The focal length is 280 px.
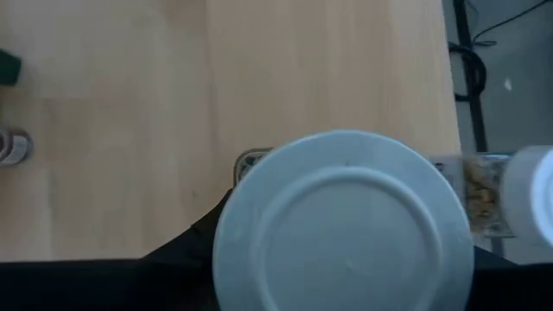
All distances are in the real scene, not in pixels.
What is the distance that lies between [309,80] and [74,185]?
0.903 ft

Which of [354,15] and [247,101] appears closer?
[247,101]

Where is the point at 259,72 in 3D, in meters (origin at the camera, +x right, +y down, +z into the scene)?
(-0.016, -0.066, 0.218)

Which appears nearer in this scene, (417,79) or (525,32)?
(417,79)

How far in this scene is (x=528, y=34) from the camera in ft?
4.943

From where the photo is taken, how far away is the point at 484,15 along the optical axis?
1459 millimetres

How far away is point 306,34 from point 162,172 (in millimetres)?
219

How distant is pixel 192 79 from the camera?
1.118 ft

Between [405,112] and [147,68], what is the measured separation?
28.7 centimetres

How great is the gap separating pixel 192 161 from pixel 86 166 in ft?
0.368

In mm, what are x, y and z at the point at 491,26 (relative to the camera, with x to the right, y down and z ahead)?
(1110, -689, 1462)

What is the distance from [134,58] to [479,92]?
5.304 feet

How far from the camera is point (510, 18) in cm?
149.3

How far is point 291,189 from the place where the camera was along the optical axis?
61mm

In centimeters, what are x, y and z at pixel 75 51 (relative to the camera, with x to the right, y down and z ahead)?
(-23.1, -12.0, 31.3)

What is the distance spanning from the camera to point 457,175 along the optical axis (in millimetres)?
162

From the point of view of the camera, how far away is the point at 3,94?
29.4cm

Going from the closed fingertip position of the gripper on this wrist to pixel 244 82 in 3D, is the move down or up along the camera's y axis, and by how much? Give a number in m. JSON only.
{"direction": "up", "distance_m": 0.076}

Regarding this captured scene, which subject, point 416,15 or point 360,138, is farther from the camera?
point 416,15

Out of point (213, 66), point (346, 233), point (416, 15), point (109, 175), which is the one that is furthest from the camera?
point (109, 175)

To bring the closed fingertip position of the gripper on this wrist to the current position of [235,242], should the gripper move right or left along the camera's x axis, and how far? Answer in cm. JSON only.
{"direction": "left", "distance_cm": 2.0}

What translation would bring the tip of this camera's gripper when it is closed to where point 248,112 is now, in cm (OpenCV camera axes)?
(-3.5, -5.2, 10.4)

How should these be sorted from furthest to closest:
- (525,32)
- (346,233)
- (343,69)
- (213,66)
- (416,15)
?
(525,32) > (416,15) > (343,69) > (213,66) > (346,233)

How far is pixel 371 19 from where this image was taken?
24.4cm

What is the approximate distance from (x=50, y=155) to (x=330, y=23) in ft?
1.041

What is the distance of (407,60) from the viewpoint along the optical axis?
0.817 ft

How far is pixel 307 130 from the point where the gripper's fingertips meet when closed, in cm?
12.1
